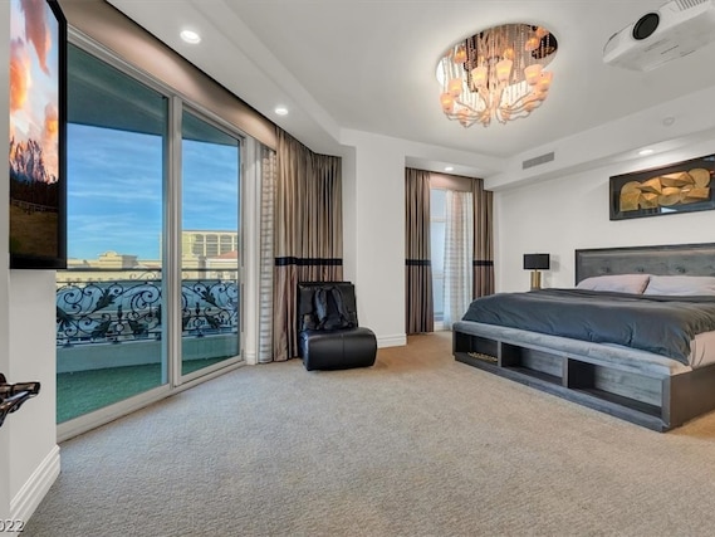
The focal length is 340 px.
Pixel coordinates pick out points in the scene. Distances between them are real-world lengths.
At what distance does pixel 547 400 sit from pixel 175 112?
3768 millimetres

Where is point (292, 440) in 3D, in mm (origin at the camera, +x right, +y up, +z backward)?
(-396, -1033, -2054)

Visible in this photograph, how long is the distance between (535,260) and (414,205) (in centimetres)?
203

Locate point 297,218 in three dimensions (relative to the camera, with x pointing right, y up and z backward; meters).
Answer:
(-0.72, 0.60, -4.07)

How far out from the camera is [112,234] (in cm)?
256

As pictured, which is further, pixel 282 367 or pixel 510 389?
pixel 282 367

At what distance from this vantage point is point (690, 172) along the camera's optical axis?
4017 mm

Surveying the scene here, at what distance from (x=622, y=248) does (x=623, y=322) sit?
265 centimetres

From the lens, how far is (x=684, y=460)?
1.90 meters

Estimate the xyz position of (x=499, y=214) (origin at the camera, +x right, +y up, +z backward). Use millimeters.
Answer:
(2560, 980, -6308)

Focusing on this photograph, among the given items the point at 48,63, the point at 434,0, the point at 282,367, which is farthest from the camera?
the point at 282,367

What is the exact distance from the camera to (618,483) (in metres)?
1.69

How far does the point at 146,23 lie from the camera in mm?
2226

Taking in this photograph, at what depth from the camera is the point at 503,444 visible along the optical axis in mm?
2043

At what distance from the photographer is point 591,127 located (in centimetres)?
440

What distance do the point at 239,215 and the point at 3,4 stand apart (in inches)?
123

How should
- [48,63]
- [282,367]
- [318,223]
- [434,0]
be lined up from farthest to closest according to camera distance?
[318,223], [282,367], [434,0], [48,63]

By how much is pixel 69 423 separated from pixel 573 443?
3.02m

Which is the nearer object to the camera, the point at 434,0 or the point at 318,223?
the point at 434,0

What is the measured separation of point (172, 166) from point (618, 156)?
5.01 m

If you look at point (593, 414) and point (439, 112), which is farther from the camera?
point (439, 112)

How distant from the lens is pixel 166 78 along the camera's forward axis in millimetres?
2518

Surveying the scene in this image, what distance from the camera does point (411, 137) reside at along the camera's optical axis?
471cm
